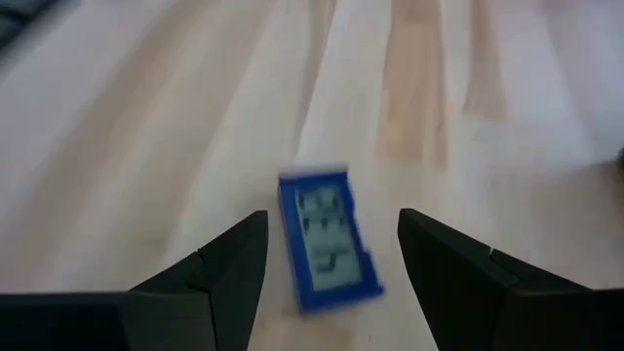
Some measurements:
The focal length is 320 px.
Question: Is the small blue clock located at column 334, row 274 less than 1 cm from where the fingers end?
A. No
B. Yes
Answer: A.

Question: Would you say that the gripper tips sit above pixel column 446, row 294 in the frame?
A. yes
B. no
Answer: A.

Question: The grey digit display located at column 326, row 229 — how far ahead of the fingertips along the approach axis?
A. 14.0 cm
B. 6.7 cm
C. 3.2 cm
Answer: C.

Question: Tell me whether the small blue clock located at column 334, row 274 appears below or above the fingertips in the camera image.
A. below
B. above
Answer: A.

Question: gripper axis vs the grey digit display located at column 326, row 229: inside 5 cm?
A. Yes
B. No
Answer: A.

